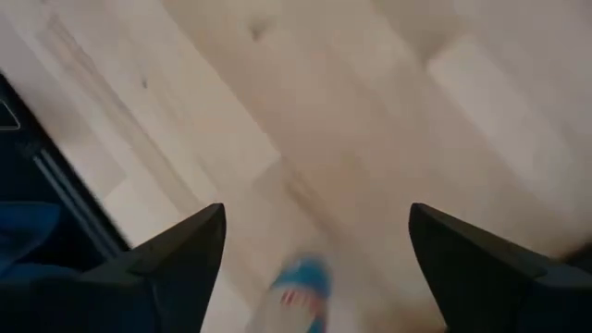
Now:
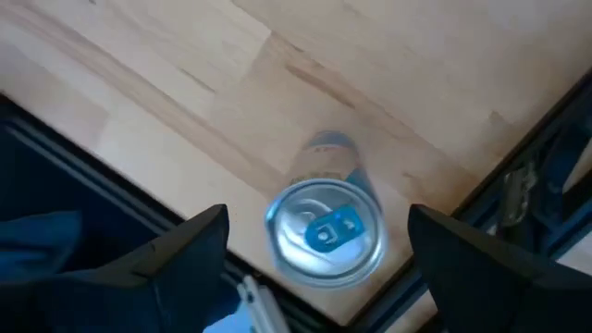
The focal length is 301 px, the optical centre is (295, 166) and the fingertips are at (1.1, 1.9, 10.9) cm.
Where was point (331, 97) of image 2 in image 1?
[316, 225]
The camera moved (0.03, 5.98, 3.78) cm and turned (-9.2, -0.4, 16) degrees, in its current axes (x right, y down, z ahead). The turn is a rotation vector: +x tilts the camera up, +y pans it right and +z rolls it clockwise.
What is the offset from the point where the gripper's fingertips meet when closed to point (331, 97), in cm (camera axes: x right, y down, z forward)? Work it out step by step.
In image 1: (316, 225)
Lens distortion: small
Corrected for the turn = (316, 225) rotated by (9.2, 0.4, -16) degrees = (326, 168)
Parallax in y = 168 − 97 = 71 px
Pixels from centre = 168 − 166 = 2 px
Depth = (focal length × move down − pixels from centre × move ahead) ÷ parallax = (301 × 5.98 − 2 × 3.78) ÷ 71 = (1799.98 − 7.56) ÷ 71 = 1792.42 ÷ 71 = 25.2 cm
Right of the camera = (x − centre x) × depth ÷ focal length = (331 − 295) × 25.2 ÷ 301 = 3.0 cm
Down from the camera = (y − centre y) × depth ÷ focal length = (97 − 166) × 25.2 ÷ 301 = -5.8 cm
From the fingertips = (right, down, depth) − fingertips = (3.0, -5.8, 25.2) − (1.1, 1.9, 10.9) = (1.9, -7.7, 14.3) cm
Between the fingers? no
